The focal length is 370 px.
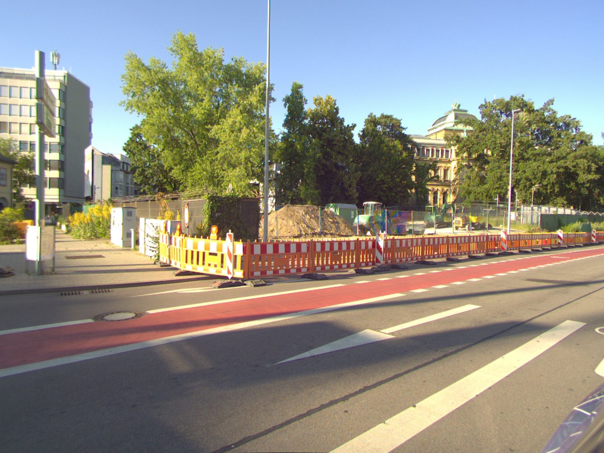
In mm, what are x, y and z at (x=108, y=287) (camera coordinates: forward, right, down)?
(8837, -4658, 1419)

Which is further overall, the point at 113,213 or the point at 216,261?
the point at 113,213

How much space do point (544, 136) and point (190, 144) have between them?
58.5m

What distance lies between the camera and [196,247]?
1034cm

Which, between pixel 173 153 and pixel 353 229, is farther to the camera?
pixel 173 153

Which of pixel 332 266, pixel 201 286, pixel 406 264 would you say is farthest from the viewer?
pixel 406 264

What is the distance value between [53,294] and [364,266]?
9.57 m

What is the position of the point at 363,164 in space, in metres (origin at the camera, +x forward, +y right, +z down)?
(52.92, 8.58, -8.36)

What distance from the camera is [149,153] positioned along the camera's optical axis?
4546 cm

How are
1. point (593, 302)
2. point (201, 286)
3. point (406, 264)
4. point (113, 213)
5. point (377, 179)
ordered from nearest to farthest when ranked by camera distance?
point (593, 302)
point (201, 286)
point (406, 264)
point (113, 213)
point (377, 179)

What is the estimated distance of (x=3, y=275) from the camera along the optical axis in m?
9.14

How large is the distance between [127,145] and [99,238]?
31870 millimetres

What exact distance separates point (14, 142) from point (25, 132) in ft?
7.92

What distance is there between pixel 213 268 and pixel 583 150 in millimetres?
68768

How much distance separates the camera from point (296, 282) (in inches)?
384

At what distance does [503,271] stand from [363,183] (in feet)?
131

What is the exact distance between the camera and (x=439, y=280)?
10380mm

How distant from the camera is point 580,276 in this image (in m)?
11.1

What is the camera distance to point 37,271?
9674 mm

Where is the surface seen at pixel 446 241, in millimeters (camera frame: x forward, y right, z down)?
(16851, 6349, 630)

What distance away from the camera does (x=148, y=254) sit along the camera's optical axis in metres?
14.4

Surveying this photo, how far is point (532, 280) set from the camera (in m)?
10.5

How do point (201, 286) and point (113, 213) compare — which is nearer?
point (201, 286)
